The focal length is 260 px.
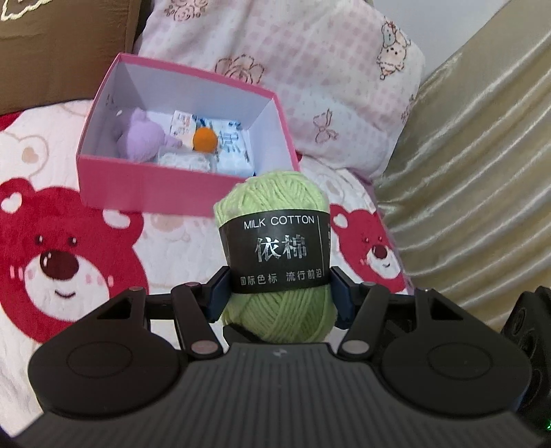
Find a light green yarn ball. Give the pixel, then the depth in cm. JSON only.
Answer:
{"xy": [272, 196], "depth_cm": 13.4}

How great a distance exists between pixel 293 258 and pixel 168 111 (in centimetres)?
39.1

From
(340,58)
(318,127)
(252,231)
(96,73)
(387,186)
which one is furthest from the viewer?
(387,186)

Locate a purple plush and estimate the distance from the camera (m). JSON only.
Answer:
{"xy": [141, 138], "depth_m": 0.311}

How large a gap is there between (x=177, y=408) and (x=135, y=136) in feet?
1.163

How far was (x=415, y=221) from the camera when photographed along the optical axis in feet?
2.534

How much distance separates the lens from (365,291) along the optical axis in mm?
101

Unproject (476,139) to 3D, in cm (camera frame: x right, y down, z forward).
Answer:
(66.3, -24.6, 63.8)

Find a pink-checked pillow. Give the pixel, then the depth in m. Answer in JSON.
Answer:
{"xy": [310, 69], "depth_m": 0.432}

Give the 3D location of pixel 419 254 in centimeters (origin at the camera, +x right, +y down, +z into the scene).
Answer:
(47.5, 13.6, 75.7)

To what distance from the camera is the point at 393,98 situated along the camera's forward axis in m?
0.506

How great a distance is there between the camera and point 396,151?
86.4 cm

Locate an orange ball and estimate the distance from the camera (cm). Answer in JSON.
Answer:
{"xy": [206, 138], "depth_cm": 36.8}

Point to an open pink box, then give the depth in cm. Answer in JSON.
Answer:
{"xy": [155, 186], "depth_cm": 26.3}

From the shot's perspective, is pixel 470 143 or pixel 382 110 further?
pixel 470 143

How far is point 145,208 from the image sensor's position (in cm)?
30.2

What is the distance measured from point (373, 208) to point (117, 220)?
0.529 metres

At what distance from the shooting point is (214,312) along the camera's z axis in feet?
0.340

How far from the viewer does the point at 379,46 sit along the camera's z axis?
42.5cm

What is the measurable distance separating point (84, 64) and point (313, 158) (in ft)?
1.637

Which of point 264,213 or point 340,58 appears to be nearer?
point 264,213

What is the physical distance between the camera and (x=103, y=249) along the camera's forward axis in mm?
257
